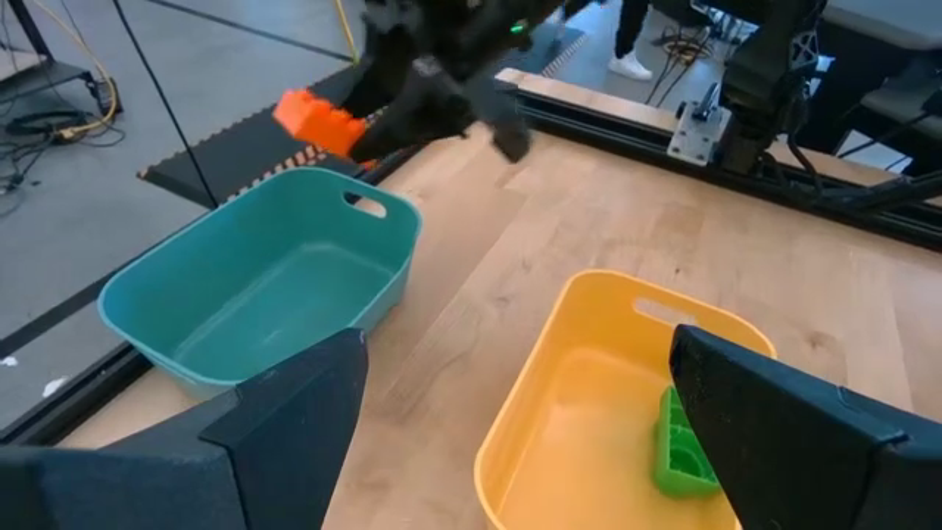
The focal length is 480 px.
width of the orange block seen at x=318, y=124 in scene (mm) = 27
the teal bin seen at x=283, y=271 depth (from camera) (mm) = 429
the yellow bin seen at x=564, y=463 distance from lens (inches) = 13
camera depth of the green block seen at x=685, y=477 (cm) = 29
